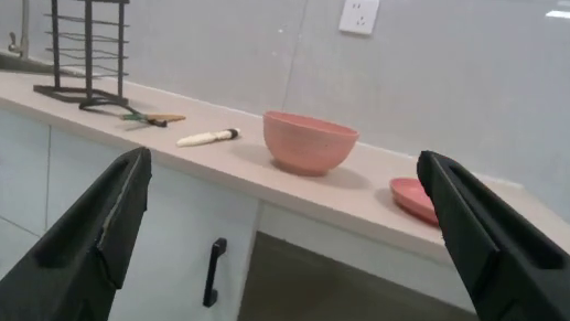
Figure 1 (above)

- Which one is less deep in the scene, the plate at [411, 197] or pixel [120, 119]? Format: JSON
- {"answer": "plate at [411, 197]"}
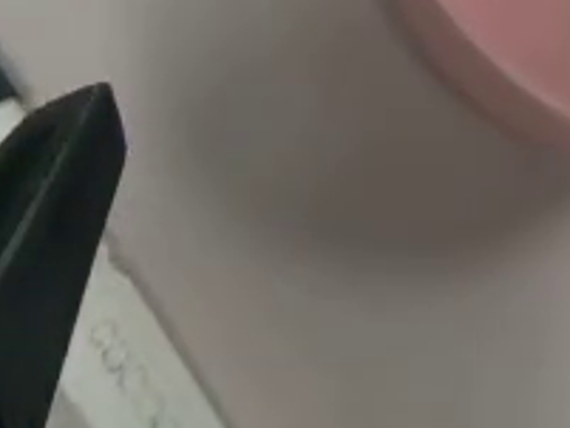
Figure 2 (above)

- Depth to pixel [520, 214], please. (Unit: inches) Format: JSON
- {"answer_in": 10.6}
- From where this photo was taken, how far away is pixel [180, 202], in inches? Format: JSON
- {"answer_in": 10.3}
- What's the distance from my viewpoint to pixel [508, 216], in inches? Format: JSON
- {"answer_in": 10.6}
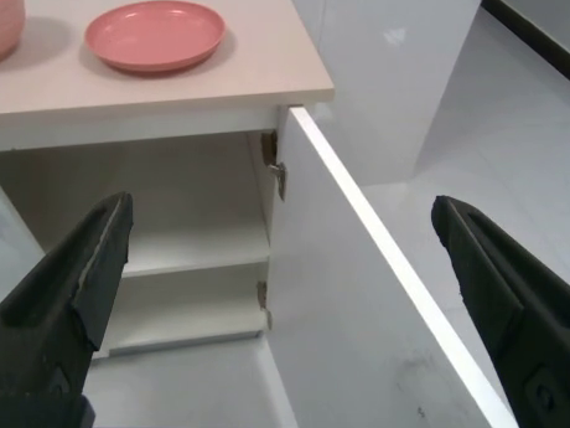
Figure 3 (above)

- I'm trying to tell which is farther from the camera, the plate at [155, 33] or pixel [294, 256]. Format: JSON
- {"answer": "pixel [294, 256]"}
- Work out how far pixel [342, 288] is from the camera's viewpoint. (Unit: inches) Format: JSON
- {"answer_in": 18.0}
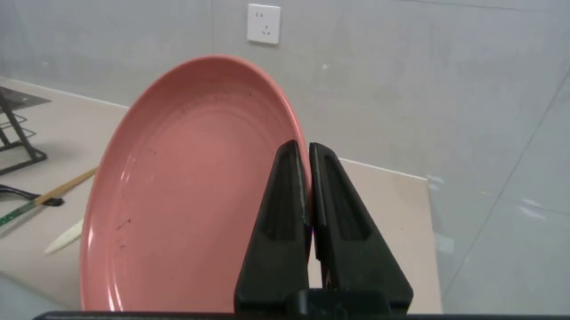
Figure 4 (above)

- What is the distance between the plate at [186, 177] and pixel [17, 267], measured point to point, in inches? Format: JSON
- {"answer_in": 17.5}
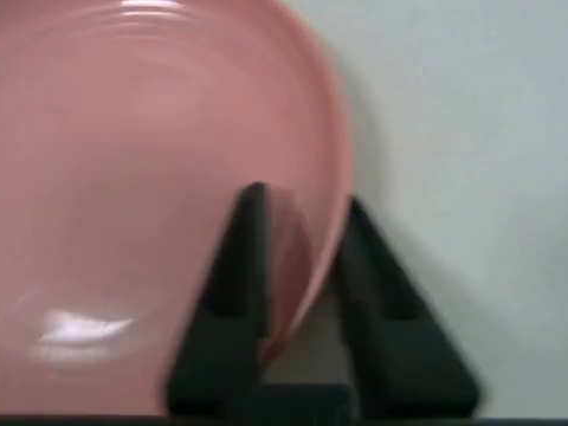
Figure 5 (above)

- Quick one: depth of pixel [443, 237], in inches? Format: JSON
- {"answer_in": 5.4}
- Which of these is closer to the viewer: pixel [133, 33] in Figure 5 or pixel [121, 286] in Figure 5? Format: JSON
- {"answer": "pixel [121, 286] in Figure 5"}
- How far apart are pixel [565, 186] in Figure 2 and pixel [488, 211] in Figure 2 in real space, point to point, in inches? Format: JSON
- {"answer_in": 1.0}
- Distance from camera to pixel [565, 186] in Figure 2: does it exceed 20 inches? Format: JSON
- {"answer": false}
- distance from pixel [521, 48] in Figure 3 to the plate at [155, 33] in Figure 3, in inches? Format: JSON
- {"answer_in": 84.8}
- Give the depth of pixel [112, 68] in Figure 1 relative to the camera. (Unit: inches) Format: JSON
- {"answer_in": 49.6}
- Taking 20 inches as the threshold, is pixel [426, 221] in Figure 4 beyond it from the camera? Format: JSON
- {"answer": true}
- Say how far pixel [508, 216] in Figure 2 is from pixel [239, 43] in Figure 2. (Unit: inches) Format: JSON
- {"answer_in": 3.7}
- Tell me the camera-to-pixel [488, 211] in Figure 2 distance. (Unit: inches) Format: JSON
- {"answer_in": 10.6}
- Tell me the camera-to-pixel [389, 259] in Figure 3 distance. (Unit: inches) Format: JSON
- {"answer_in": 13.9}
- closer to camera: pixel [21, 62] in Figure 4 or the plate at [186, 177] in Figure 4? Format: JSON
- {"answer": "plate at [186, 177] in Figure 4"}
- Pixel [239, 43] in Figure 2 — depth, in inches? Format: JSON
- {"answer_in": 10.8}
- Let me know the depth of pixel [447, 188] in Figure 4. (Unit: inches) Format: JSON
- {"answer_in": 30.1}
